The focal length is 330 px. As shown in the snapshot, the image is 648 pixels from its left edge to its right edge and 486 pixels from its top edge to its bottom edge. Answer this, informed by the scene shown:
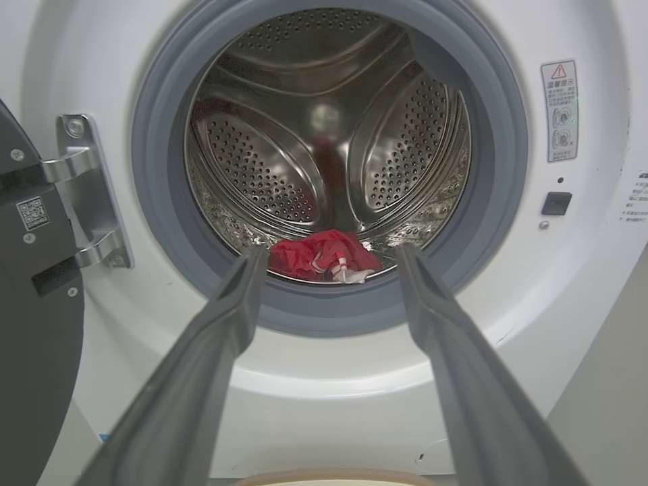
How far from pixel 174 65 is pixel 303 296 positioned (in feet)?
0.895

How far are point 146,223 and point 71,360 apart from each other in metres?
0.129

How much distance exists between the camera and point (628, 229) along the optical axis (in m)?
0.287

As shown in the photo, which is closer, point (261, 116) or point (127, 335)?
point (127, 335)

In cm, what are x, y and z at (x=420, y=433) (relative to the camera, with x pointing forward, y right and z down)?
(44.7, 13.0, 25.7)

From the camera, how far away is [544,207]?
298mm

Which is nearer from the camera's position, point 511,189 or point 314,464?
point 511,189

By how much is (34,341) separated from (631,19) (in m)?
0.486

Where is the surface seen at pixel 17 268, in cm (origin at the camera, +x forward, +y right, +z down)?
(23.3, -21.2, 1.8)

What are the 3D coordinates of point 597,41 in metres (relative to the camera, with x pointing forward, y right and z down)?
(0.223, 0.199, -0.147)

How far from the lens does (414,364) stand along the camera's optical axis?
0.400m

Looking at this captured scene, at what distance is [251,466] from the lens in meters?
0.485

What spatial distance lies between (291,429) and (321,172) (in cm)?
45.5

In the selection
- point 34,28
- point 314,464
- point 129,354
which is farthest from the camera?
point 314,464

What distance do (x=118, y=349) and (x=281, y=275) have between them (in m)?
0.197

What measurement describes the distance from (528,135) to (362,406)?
0.348 m

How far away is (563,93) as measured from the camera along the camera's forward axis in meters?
0.248

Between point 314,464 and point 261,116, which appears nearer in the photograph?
point 314,464

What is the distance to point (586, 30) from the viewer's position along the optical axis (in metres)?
0.222

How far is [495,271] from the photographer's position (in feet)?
1.105

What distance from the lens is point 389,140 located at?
655 mm

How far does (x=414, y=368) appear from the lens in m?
0.399

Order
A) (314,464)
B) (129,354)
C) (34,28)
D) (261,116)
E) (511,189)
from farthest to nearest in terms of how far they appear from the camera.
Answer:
(261,116) > (314,464) > (129,354) > (511,189) > (34,28)
